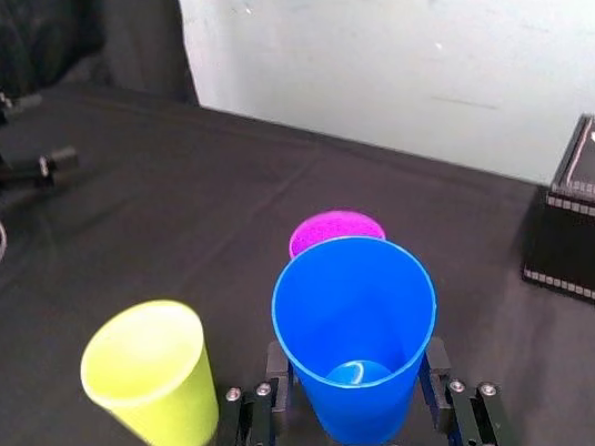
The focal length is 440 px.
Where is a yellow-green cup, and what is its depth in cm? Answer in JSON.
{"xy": [144, 368], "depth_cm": 26.1}
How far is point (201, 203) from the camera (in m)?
0.48
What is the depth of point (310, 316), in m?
0.18
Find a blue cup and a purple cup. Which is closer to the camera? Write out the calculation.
Blue cup: at (354, 305), depth: about 18.7 cm
Purple cup: at (335, 224), depth: about 32.1 cm
Compare the depths: 18.7 < 32.1
Closer: blue cup
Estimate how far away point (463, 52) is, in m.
0.68
